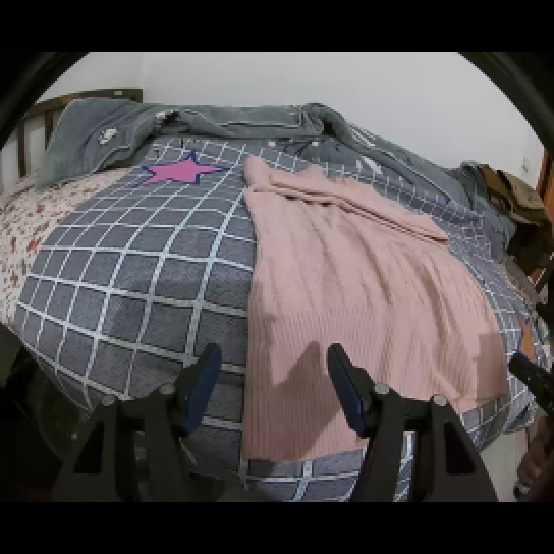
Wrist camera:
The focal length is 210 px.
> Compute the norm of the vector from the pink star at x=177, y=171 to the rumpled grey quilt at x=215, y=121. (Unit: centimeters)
About 22.9 centimeters
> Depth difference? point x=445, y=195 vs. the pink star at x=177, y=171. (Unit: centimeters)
About 12.7 centimeters
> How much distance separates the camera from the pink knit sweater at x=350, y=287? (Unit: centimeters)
About 16.0 centimeters
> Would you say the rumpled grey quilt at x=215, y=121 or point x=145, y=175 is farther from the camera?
The rumpled grey quilt at x=215, y=121
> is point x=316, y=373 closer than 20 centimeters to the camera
Yep
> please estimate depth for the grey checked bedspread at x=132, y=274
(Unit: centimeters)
About 14.5 centimeters
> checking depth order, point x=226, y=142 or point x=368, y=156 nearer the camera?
Point x=226, y=142
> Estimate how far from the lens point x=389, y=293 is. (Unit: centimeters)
About 16.2 centimeters
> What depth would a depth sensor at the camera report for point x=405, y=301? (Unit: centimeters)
About 16.1 centimeters
